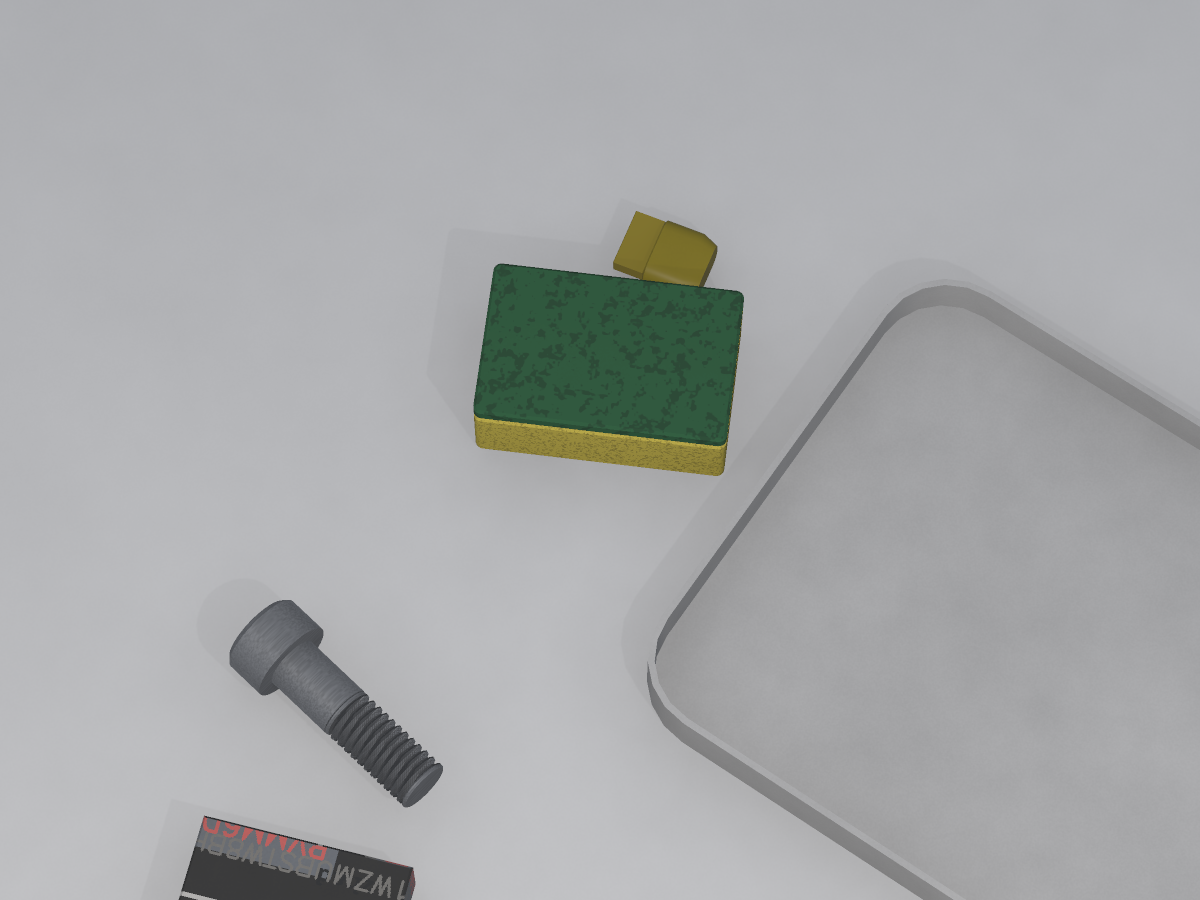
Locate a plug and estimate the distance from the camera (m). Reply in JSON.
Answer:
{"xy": [665, 252], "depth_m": 1.465}

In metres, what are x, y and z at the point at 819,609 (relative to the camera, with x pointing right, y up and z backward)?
(0.077, -0.056, -1.429)

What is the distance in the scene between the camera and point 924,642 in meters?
1.424

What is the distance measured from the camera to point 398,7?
1519 millimetres

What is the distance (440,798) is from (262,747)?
65 mm

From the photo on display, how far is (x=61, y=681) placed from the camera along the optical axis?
1422mm

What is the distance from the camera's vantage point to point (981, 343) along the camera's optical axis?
1466 mm

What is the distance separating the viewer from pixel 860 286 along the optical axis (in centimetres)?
147.8

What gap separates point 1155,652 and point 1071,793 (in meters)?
0.060

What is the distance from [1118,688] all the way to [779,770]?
0.122 m

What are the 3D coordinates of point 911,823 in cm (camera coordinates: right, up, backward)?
(10.7, -12.8, -140.0)

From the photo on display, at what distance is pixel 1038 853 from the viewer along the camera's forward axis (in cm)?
139.6

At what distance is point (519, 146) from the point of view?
1498 millimetres

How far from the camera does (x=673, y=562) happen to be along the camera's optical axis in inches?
56.63

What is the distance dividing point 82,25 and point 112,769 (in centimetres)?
28.9
